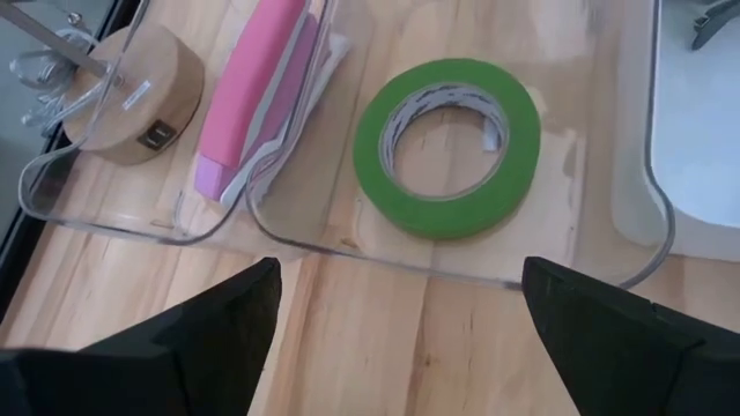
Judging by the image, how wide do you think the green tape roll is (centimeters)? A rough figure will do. 12
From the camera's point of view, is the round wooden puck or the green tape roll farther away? round wooden puck
